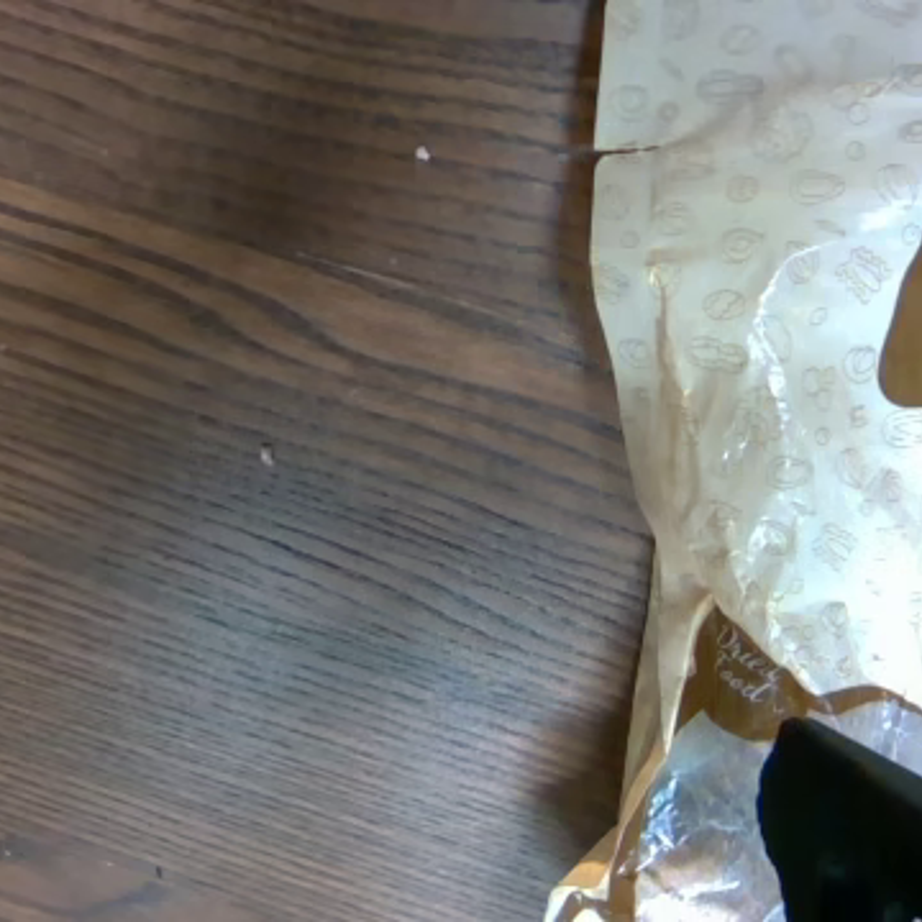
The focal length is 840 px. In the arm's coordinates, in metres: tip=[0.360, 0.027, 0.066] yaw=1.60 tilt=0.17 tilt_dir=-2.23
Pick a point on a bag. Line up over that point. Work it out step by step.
Bag: pixel (884, 221)
Spot straight below the gripper: (402, 510)
Error right in the picture ~ 0.067 m
Error up in the picture ~ 0.057 m
Picture right, in the arm's axes = (cos(yaw), sin(yaw)) = (cos(1.60), sin(1.60)) = (-0.029, 1.000)
Picture up, in the arm's axes = (-sin(yaw), cos(yaw)) = (-1.000, -0.029)
Move = error right * picture right + error up * picture up = 0.067 * (-0.029, 1.000) + 0.057 * (-1.000, -0.029) = (-0.059, 0.065) m
Target = tip + move = (0.360, 0.027) + (-0.059, 0.065) = (0.301, 0.092) m
Distance to move = sqrt((-0.059)**2 + 0.065**2) = 0.088 m
Lined up already (within 0.02 m)? 0.088 >= 0.02, so no
